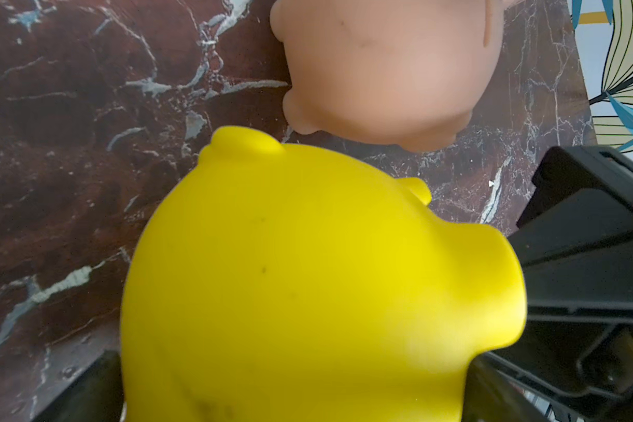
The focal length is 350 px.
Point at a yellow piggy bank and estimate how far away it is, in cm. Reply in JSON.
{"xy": [301, 285], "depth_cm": 7.2}
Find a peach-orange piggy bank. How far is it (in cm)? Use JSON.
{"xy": [392, 32], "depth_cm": 13.5}
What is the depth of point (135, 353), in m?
0.074
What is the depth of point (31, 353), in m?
0.130
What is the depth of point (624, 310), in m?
0.098
